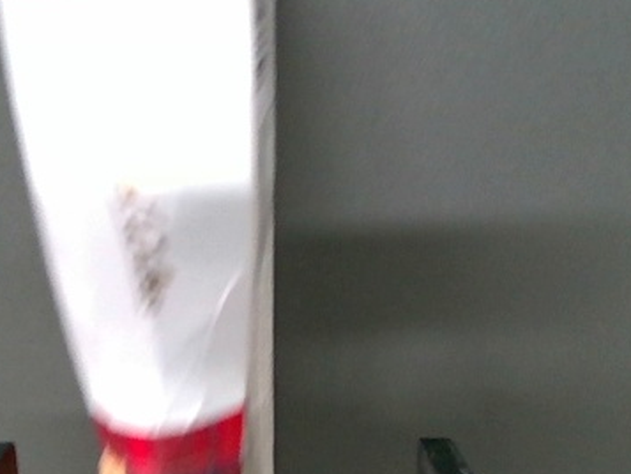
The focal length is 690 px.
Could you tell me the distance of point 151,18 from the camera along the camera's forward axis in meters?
0.09

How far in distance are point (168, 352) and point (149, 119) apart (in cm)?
3.7

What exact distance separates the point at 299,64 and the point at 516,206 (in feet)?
0.25

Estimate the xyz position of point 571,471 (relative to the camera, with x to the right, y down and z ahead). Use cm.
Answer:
(8.4, 7.7, 23.5)

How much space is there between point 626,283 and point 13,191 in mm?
190

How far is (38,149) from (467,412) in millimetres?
174

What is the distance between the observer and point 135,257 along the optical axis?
0.10 meters

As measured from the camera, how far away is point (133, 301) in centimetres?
10.5

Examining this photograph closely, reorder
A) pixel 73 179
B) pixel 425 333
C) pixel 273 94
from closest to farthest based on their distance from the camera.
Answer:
pixel 73 179 < pixel 273 94 < pixel 425 333

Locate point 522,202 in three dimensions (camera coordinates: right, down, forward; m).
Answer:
(0.060, -0.010, 0.204)

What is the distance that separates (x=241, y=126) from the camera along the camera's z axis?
9.8cm

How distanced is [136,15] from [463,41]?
0.12m

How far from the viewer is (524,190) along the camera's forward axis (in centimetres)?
20.3

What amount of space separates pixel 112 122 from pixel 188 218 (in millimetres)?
18

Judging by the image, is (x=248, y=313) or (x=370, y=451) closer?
(x=248, y=313)

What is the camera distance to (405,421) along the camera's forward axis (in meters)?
0.23

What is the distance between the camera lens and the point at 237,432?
11.6 centimetres

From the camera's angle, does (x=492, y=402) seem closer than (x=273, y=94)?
No

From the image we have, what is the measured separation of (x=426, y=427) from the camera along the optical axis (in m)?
0.23

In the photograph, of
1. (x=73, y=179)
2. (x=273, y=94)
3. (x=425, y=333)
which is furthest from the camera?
(x=425, y=333)

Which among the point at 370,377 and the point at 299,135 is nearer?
the point at 299,135

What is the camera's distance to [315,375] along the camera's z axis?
22.7 cm

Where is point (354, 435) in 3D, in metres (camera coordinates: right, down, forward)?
(0.013, 0.067, 0.234)
